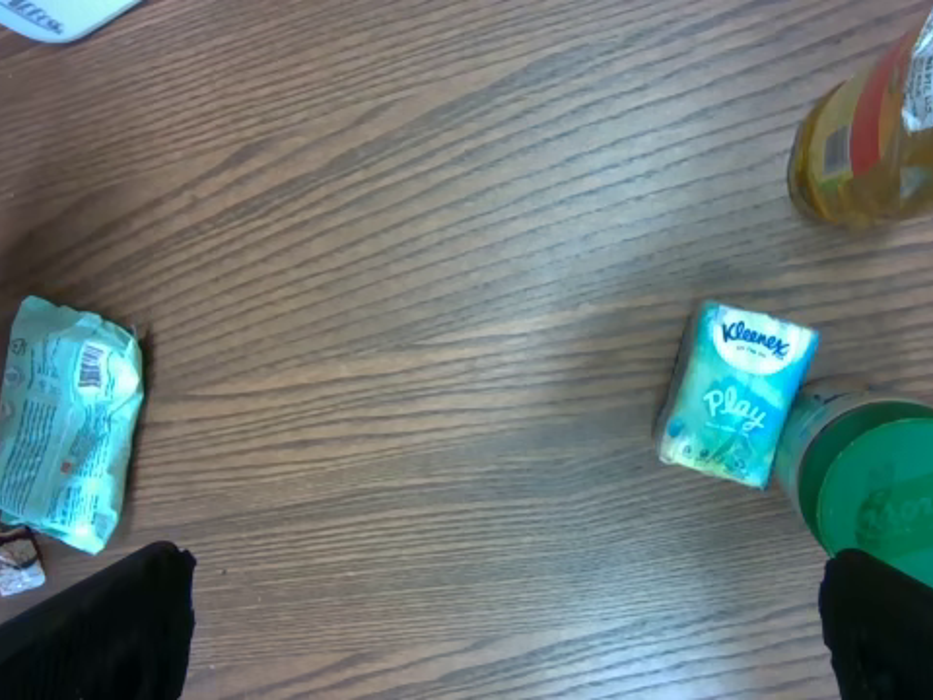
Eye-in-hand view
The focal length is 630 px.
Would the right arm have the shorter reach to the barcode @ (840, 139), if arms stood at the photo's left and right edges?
Yes.

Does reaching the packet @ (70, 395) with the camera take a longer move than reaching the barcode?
Yes.

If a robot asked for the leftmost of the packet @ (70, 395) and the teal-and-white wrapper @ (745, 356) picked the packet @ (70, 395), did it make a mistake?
No.

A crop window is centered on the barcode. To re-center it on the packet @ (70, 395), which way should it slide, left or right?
Left.

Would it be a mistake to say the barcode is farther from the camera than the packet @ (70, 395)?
Yes.

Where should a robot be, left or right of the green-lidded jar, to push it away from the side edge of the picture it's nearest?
Right.

